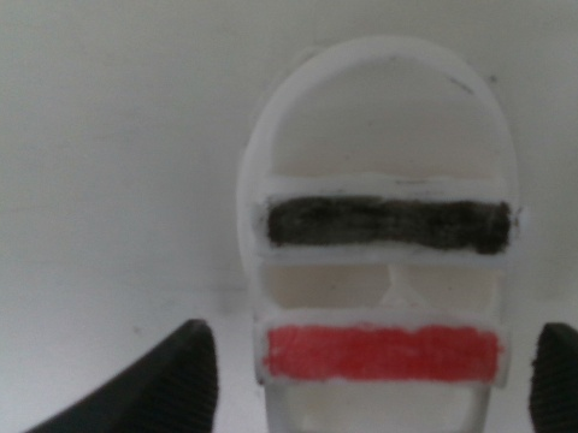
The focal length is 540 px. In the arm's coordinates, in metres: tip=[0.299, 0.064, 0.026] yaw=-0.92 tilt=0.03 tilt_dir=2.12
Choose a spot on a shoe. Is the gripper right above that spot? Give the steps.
Shoe: at (379, 265)
Spot straight below the gripper: (376, 360)
Offset right in the picture ≈ 0.000 m
Offset up in the picture ≈ 0.024 m
Picture right, in the arm's axes = (cos(yaw), sin(yaw)) = (cos(-0.92), sin(-0.92)) = (0.606, -0.796)
Picture up, in the arm's axes = (-sin(yaw), cos(yaw)) = (0.796, 0.606)
Move = offset right * picture right + offset up * picture up = 0.000 * (0.606, -0.796) + 0.024 * (0.796, 0.606) = (0.019, 0.015) m
Goal = tip + move = (0.299, 0.064) + (0.019, 0.015) = (0.318, 0.079) m
Distance to move = sqrt(0.019^2 + 0.015^2) = 0.024 m
Lined up (within 0.02 m)? 0.024 >= 0.02, so no
